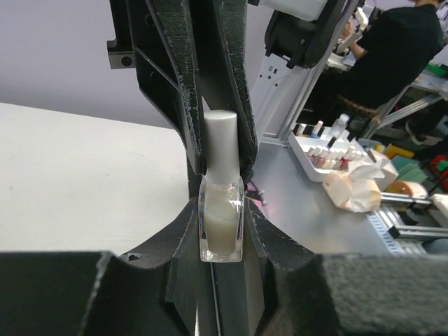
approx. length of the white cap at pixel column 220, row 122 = 3 centimeters
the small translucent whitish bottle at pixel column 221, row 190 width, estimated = 2 centimeters
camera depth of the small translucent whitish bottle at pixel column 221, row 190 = 12 centimeters
